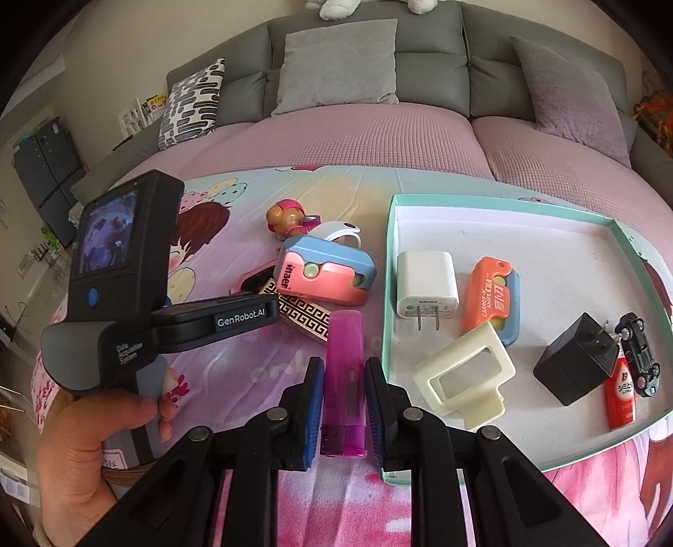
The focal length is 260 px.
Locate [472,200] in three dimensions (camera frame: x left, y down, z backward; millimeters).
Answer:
(-126, -93, -214)

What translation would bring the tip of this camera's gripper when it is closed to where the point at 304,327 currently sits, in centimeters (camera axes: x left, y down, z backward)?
(2.6, -1.6, -4.3)

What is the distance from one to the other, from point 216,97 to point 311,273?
3.744ft

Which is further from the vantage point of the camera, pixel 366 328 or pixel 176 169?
pixel 176 169

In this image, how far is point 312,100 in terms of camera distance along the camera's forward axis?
2.024 ft

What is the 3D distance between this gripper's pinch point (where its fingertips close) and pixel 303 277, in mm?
67

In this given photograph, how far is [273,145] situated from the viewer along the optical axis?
47.7 centimetres

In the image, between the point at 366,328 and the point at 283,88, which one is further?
the point at 283,88

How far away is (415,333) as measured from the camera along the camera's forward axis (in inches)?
6.79

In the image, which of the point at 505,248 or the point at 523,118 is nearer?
the point at 505,248

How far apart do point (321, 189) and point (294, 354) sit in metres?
0.212

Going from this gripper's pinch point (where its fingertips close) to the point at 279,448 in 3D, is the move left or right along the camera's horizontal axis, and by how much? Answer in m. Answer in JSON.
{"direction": "left", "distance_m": 0.020}

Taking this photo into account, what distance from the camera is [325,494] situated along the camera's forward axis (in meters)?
0.118

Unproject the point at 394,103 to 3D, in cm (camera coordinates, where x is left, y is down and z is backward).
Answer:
(-15.5, -56.1, -58.3)

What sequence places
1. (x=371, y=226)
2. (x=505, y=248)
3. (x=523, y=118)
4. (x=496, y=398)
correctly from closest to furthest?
(x=496, y=398) < (x=505, y=248) < (x=371, y=226) < (x=523, y=118)

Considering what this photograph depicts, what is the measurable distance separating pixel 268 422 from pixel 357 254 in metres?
0.130

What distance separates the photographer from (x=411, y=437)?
7.2cm

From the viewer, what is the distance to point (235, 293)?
20.6cm

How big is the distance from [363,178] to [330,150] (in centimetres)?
15.5

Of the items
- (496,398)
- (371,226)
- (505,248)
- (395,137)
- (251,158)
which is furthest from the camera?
(251,158)

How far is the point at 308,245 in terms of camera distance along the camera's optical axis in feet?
0.522

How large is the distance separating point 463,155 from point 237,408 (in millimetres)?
476

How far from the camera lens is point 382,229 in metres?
0.243

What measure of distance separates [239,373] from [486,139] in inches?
27.05

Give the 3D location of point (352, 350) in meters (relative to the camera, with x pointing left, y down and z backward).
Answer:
(-0.006, 0.026, -0.128)

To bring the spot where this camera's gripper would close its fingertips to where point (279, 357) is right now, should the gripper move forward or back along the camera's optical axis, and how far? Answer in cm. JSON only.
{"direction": "forward", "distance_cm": 5.3}

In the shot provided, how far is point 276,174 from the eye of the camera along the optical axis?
1.180ft
